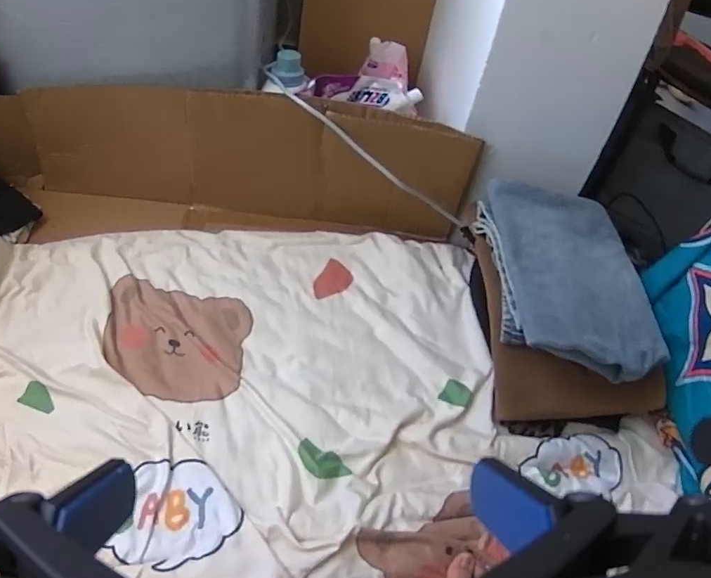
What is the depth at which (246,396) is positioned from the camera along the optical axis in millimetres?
641

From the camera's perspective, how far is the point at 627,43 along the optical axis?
0.659 m

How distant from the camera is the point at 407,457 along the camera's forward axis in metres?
0.618

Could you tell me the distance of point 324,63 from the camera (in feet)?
3.519

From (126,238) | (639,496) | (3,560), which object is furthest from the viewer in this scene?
(126,238)

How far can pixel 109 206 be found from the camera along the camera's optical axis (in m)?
0.871

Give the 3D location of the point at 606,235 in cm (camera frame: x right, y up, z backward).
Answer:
(40.1, 9.1, -77.5)

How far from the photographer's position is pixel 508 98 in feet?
2.457

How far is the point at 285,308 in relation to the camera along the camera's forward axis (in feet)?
2.465

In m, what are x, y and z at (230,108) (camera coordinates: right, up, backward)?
(-0.193, 0.291, -0.796)

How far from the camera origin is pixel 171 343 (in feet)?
2.207

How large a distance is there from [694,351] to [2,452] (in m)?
0.943

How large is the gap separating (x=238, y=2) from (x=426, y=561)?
0.825 metres

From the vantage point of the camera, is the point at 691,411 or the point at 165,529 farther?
the point at 691,411

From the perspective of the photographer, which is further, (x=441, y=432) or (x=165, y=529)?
(x=441, y=432)

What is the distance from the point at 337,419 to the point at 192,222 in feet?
1.468

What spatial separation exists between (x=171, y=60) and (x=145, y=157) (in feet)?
0.600

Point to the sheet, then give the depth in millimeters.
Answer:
(342, 351), 717 millimeters
